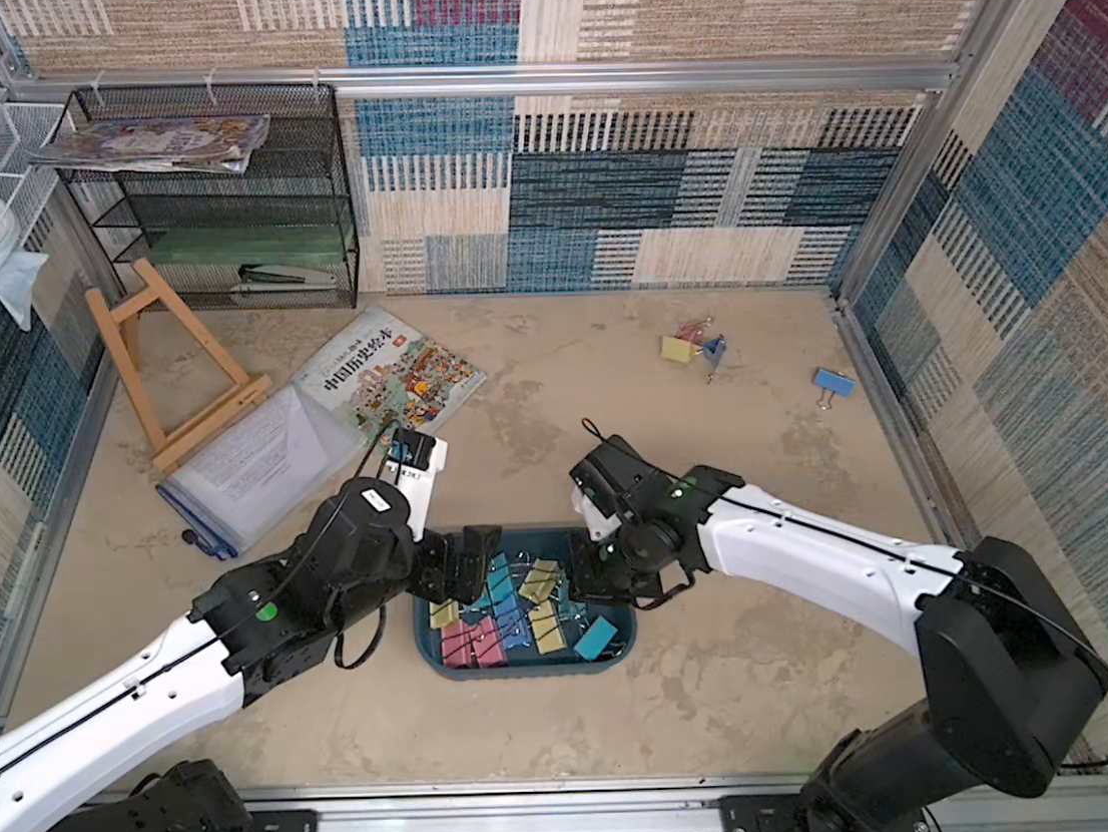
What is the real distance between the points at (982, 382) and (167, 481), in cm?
106.0
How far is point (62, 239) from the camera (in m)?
1.105
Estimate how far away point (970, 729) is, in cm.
45.5
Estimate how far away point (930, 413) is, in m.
1.068
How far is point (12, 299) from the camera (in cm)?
77.8
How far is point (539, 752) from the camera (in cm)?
81.0
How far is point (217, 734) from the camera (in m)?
0.825
